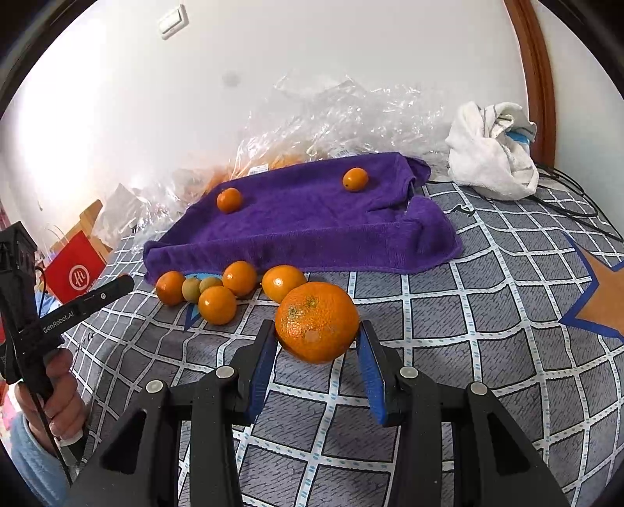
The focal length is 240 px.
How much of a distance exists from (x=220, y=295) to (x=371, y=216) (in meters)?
0.167

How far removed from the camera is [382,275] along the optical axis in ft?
0.620

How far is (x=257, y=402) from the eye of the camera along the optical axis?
68 millimetres

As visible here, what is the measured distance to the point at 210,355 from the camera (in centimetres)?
16.4

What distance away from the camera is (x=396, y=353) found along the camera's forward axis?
87 millimetres

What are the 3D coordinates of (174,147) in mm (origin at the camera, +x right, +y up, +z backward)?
(-398, 329, -524)

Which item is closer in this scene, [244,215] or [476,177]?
[476,177]

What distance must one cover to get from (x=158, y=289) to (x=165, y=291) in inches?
0.48

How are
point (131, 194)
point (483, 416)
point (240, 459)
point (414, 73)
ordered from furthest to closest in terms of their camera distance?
point (131, 194)
point (414, 73)
point (240, 459)
point (483, 416)

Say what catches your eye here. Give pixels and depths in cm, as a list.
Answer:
- white cloth [491,151]: 19.7 cm

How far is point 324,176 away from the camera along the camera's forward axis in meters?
0.351

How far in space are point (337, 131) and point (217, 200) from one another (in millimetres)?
249

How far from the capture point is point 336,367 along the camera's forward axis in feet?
0.450

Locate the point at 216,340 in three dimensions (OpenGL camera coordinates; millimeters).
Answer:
(-81, -60, -175)

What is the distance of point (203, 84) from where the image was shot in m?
0.405

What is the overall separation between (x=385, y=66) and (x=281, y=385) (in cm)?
53.8

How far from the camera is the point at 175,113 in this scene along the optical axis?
0.455 metres

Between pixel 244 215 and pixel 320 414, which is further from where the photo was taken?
pixel 244 215
